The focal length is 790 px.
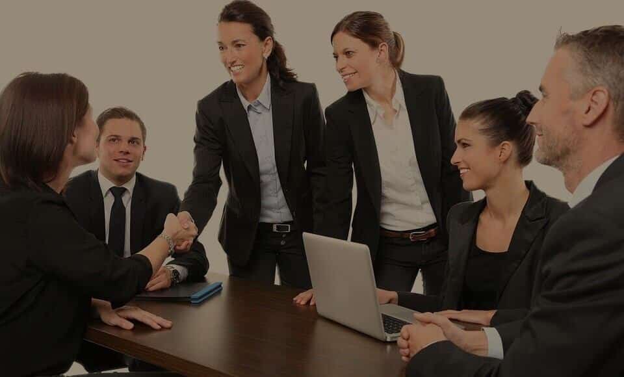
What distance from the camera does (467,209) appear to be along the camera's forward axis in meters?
2.85

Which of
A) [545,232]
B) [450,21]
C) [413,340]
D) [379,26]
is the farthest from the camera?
[450,21]

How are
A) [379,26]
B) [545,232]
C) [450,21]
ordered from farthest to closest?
1. [450,21]
2. [379,26]
3. [545,232]

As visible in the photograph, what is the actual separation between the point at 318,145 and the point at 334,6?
2066mm

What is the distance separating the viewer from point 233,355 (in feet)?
7.13

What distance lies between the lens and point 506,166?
111 inches

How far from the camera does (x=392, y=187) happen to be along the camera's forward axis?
137 inches

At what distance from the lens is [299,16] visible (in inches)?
217

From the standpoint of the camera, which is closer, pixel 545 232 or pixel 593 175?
pixel 593 175

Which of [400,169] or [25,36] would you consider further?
[25,36]

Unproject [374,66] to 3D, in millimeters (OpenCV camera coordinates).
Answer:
(269, -522, 3395)

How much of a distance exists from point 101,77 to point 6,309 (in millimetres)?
3560

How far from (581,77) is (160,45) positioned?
4.35m

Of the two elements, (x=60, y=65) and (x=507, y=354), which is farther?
(x=60, y=65)

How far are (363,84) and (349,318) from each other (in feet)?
4.27

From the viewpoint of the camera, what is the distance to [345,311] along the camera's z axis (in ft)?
7.89

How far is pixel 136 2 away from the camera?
5648 mm

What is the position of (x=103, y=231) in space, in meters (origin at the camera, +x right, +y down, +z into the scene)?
(-0.92, 0.19, 3.49)

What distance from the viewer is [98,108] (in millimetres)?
5551

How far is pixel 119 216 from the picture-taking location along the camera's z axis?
3.47m

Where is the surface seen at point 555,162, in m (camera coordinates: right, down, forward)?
(0.55, -0.06, 1.79)

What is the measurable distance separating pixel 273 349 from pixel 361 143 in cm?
143

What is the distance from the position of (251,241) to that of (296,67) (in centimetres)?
222
